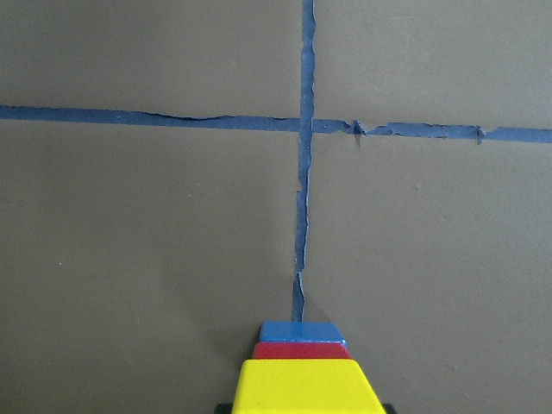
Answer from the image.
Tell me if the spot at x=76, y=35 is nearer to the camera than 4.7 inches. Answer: No
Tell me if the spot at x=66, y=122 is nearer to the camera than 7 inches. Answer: No
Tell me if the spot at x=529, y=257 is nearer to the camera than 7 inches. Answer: No
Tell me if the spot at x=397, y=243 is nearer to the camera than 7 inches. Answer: No
